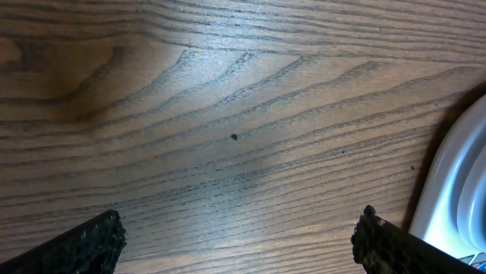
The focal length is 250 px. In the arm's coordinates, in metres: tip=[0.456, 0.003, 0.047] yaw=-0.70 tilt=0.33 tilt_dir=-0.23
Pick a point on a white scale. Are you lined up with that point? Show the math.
White scale: at (449, 217)
Where the gripper would land: (215, 167)
Offset right in the image ≈ 0.189 m
Offset up in the image ≈ -0.059 m
Image right, in the arm's axes = (cos(yaw), sin(yaw)) = (cos(-0.70), sin(-0.70)) = (0.765, -0.644)
Image up, in the arm's axes = (-sin(yaw), cos(yaw)) = (0.644, 0.765)
Move = offset right × image right + offset up × image up = 0.189 × (0.765, -0.644) + (-0.059) × (0.644, 0.765) = (0.107, -0.167) m
Goal = tip + move = (0.456, 0.003) + (0.107, -0.167) = (0.563, -0.164) m
Length of the move = √(0.107² + (-0.167)²) = 0.198 m
Lined up (within 0.02 m)? 0.198 ≥ 0.02, so no
